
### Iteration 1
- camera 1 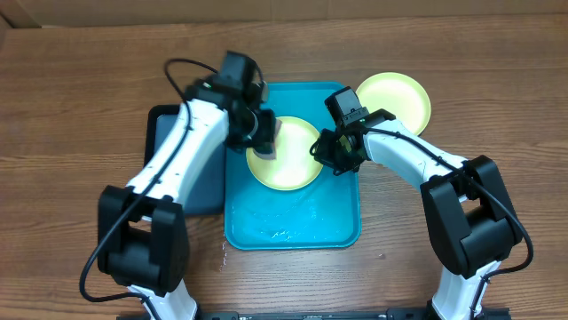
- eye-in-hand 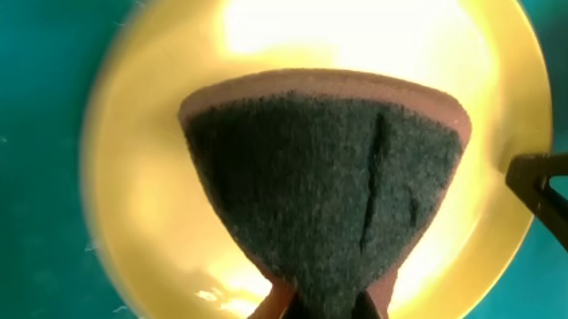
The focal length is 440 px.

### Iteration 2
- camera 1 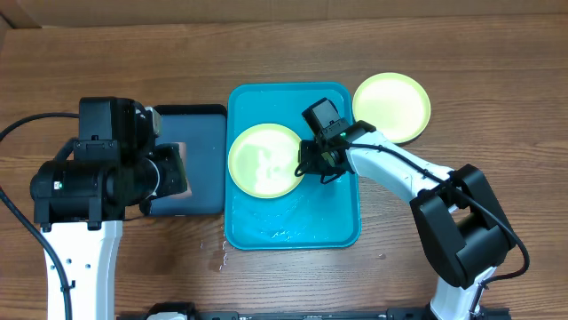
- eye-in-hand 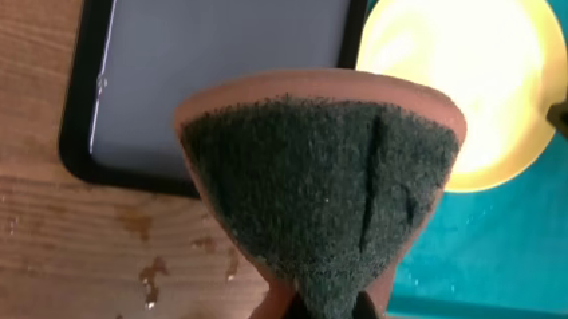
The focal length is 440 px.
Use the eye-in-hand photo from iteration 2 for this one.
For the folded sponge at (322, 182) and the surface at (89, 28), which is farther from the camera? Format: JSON {"answer": "surface at (89, 28)"}
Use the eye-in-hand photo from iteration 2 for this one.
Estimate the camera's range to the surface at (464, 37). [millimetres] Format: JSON {"answer_mm": 349}
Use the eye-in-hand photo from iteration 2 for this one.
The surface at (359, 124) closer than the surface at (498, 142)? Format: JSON {"answer": true}
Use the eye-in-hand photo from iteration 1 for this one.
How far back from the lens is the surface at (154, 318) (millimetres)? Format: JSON {"answer_mm": 184}
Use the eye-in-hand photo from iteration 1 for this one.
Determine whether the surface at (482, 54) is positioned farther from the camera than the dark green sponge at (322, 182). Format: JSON {"answer": true}
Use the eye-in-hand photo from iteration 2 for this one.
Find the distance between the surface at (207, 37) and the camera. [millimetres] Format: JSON {"answer_mm": 332}
